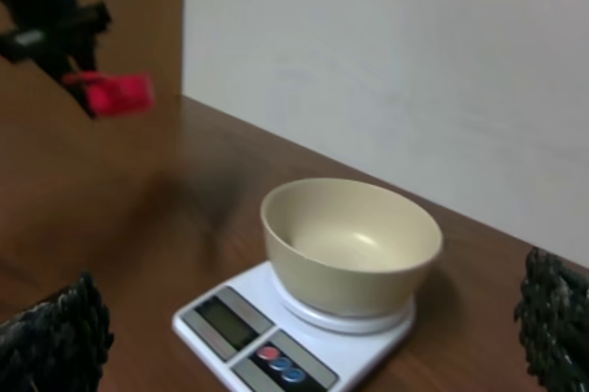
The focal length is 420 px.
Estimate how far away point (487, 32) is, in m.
0.58
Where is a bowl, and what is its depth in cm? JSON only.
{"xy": [351, 236], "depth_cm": 46.5}
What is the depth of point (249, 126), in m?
0.95
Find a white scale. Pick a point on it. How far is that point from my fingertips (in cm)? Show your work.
Where the fingertips would meet: pixel (301, 311), depth ≈ 9.5 cm
White scale: pixel (273, 346), depth ≈ 34.7 cm
Forward = object depth − fingertip depth = 34.7 − 9.5 = 25.2 cm
Right of the fingertips ≈ -2.4 cm
Down from the fingertips ≈ 12.2 cm
Distance = √(forward² + right² + down²) = √(25.2² + (-2.4)² + 12.2²) = 28.1 cm
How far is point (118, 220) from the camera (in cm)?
53.3
